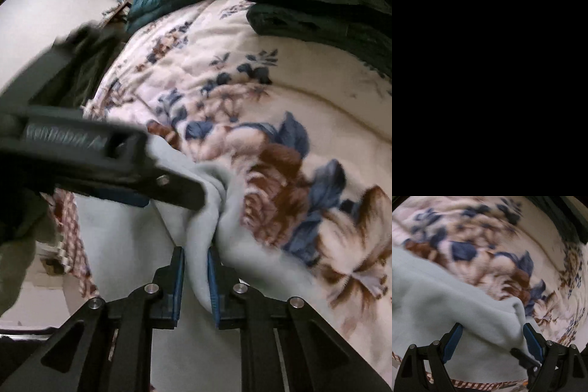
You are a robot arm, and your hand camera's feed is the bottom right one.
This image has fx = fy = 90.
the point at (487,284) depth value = 15.2 cm
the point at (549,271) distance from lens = 17.3 cm
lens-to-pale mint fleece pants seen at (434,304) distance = 9.8 cm
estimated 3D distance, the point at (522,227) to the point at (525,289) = 12.6 cm
